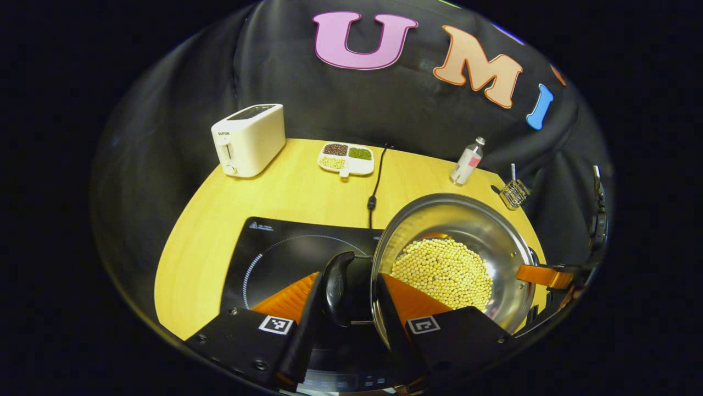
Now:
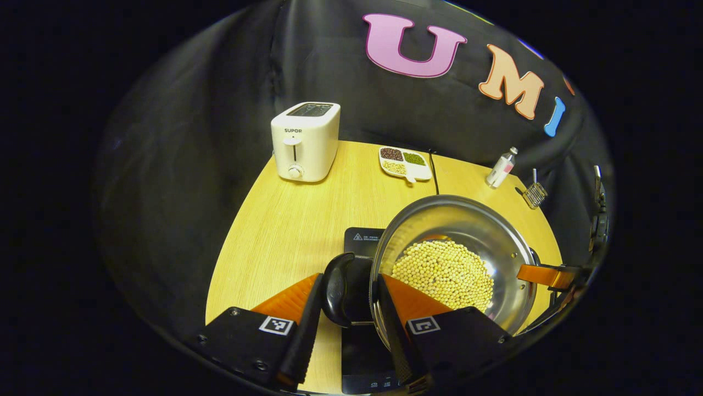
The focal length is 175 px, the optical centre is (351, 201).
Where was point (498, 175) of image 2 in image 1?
[462, 169]
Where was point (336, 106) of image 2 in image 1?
[276, 107]
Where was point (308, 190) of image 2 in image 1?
[243, 185]
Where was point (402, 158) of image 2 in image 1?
[345, 153]
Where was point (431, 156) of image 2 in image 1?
[386, 151]
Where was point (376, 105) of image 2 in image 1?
[326, 102]
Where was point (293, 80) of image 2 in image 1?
[249, 85]
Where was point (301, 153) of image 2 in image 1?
[233, 152]
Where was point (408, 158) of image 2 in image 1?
[354, 153]
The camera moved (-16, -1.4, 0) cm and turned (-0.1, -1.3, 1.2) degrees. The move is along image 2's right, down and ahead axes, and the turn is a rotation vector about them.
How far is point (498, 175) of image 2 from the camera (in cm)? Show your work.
Same point in image 1: (462, 169)
Lens distortion: too large to triangulate
Depth ≈ 45.4 cm
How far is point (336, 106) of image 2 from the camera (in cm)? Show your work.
Same point in image 1: (276, 107)
Lens distortion: too large to triangulate
Depth ≈ 37.9 cm
